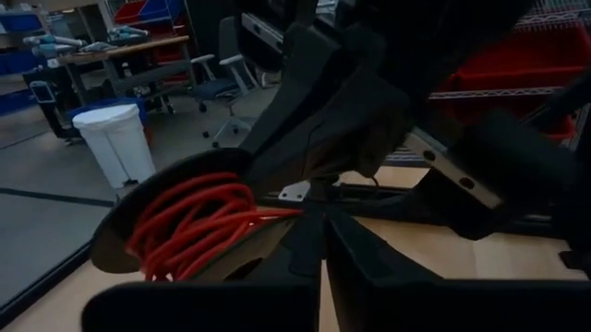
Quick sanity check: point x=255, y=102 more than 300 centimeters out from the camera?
yes
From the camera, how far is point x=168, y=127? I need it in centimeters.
379.9 centimeters
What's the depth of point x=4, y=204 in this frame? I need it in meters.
2.542 meters
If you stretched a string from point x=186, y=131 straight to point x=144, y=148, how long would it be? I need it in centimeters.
111.8 centimeters
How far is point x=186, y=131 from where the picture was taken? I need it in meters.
3.566 meters
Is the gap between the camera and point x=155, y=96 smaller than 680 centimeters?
yes
